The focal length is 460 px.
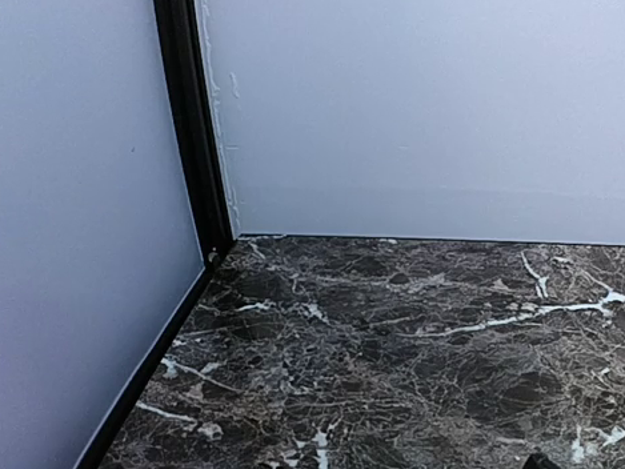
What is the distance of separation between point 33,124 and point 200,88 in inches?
8.13

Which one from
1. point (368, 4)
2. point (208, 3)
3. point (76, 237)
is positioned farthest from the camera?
point (208, 3)

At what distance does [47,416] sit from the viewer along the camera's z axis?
24.5 cm

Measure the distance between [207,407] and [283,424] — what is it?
0.172ft

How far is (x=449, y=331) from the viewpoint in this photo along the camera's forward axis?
1.037 feet

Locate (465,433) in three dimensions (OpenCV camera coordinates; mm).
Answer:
(89, 114, 237)

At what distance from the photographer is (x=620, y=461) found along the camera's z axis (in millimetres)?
196

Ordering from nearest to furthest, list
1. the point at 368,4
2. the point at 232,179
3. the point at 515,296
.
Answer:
the point at 515,296 → the point at 368,4 → the point at 232,179

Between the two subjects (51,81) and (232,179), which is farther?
(232,179)

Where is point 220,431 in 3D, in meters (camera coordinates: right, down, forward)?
(-0.056, 0.118, 0.255)

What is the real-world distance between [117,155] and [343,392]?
248 mm

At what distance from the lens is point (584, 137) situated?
38.0 cm

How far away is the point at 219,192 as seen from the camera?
0.48 m

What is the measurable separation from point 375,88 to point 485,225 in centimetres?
17.7

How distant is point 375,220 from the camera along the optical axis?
469 mm

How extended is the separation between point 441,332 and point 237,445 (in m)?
0.16

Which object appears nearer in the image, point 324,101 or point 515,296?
point 515,296

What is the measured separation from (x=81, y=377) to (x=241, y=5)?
0.35 m

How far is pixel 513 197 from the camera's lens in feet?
1.39

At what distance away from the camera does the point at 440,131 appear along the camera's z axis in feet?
1.35

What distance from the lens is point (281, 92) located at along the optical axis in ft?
1.40

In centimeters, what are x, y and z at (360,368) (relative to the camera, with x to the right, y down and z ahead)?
(3.2, 8.9, 29.3)
